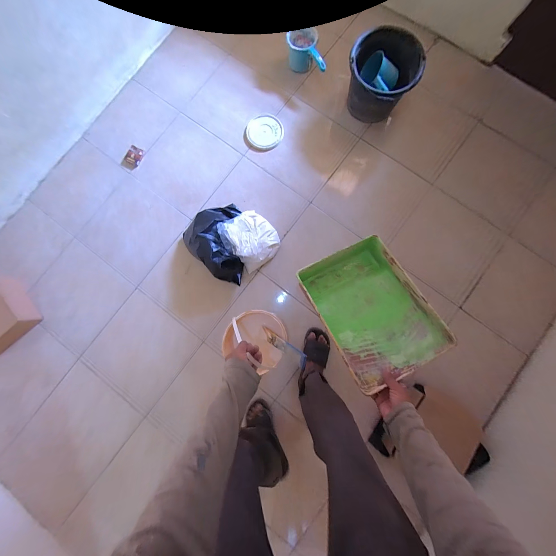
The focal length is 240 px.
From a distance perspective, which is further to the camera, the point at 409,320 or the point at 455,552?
the point at 409,320

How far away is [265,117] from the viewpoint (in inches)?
45.84

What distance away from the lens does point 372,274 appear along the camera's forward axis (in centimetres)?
72.5

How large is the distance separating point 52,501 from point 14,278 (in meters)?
0.997

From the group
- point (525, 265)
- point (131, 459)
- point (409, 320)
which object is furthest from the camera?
point (525, 265)

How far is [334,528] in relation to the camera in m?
0.441

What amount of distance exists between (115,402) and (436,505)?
4.067 feet

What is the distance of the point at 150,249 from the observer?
3.712ft

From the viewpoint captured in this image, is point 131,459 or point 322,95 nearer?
point 131,459

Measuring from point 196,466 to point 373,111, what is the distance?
1.461m

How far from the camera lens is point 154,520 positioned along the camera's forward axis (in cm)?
26.9

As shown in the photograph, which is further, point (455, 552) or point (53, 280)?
point (53, 280)

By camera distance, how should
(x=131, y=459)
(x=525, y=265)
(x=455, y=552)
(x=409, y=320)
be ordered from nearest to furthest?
1. (x=455, y=552)
2. (x=409, y=320)
3. (x=131, y=459)
4. (x=525, y=265)

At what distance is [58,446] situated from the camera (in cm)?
107.5

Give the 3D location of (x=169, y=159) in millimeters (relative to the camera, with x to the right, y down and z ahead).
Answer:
(-542, -593, 1179)

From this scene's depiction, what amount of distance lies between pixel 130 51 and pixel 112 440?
1.838 metres

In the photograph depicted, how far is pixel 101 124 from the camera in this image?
1199 millimetres

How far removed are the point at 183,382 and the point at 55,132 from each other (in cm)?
133.0

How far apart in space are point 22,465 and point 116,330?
73.8 centimetres

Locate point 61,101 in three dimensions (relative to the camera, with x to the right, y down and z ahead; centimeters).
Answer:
(-99.3, -80.7, 107.7)

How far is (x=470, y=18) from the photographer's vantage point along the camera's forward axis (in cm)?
111.3

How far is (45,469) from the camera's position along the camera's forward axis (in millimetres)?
1069

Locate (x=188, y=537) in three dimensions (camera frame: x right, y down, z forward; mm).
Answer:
(-105, 304, 275)
